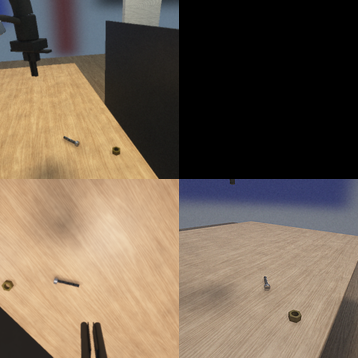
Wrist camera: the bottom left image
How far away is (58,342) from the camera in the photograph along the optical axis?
19.80 inches

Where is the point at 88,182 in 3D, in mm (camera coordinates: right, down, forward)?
(-4, -187, 351)

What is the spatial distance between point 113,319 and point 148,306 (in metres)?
0.10

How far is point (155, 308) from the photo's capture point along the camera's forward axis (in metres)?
0.47

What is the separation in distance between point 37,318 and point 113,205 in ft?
1.22

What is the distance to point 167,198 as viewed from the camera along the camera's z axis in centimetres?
37.1

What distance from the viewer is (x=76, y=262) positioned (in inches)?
16.25

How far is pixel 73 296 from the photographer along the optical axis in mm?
447

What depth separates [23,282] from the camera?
16.75 inches

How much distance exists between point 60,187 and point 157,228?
0.24 m

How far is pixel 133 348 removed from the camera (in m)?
0.52

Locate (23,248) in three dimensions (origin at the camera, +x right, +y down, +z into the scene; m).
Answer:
(-0.169, -0.050, 0.394)

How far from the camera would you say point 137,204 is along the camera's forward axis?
0.37 metres

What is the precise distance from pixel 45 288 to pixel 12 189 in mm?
256

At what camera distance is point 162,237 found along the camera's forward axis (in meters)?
0.40

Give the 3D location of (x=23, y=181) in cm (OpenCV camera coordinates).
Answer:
(-14.8, -19.3, 34.2)
